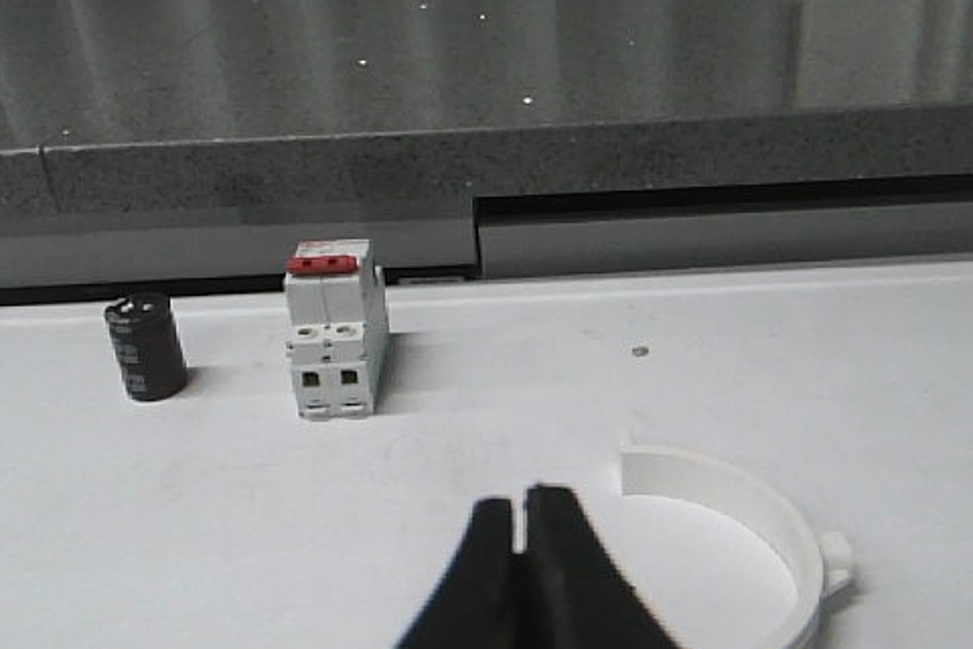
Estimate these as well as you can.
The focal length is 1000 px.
Query: Compute the real length of the small black cylinder. In centimetres, please.
Result: 5.3 cm, roughly.
Query: Estimate how far from the lens the small black cylinder is. In centimetres, please.
Result: Around 47.6 cm.
